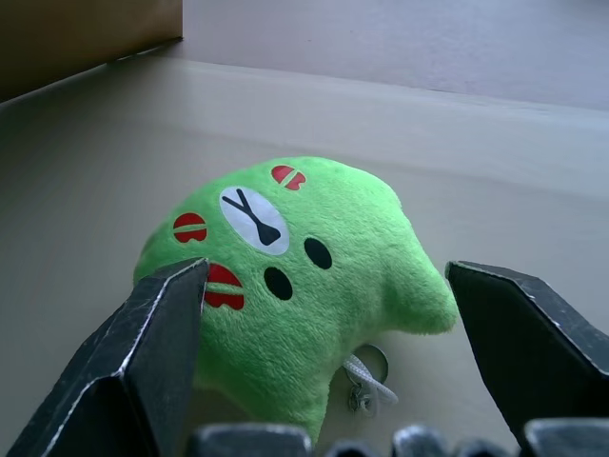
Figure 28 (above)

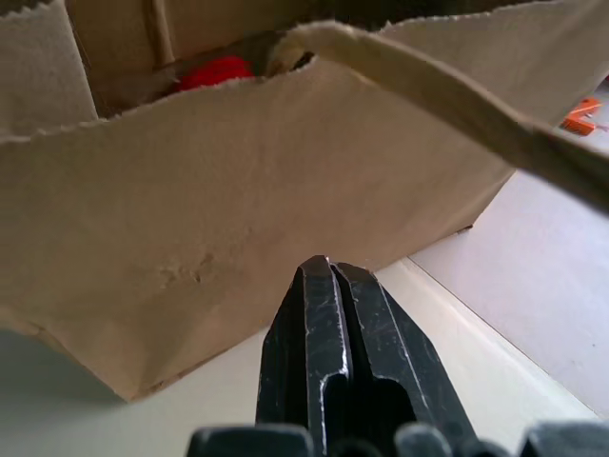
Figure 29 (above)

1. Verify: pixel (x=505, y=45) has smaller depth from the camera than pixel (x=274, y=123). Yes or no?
no
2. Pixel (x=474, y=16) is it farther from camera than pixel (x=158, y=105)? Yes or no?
yes
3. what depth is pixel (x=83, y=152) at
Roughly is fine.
67 mm
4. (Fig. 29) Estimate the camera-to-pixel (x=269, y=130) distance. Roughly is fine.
86 mm
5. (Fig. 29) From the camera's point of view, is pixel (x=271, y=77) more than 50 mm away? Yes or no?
yes
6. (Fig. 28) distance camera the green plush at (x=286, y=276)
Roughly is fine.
112 mm
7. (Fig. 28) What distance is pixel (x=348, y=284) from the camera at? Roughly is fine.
114 mm
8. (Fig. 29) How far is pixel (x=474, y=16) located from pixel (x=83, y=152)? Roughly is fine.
94 mm
